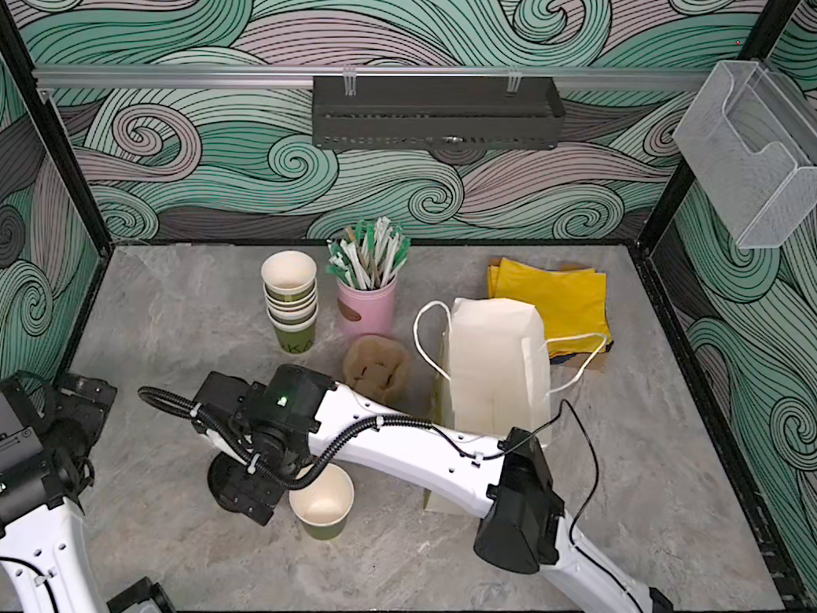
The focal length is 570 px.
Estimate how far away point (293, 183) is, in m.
1.17
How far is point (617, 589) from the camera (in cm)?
60.8
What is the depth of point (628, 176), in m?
1.16
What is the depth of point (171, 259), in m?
1.21
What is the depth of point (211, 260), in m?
1.21
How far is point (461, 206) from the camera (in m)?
1.22
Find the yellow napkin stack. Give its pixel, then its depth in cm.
(574, 305), 106.6 cm
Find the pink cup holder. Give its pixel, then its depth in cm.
(359, 312), 99.5 cm
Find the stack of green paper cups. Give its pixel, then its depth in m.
(289, 278), 0.968 m
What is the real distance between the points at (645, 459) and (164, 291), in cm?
92.6
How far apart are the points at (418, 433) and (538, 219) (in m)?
0.84
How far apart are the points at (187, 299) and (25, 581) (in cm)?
73.1
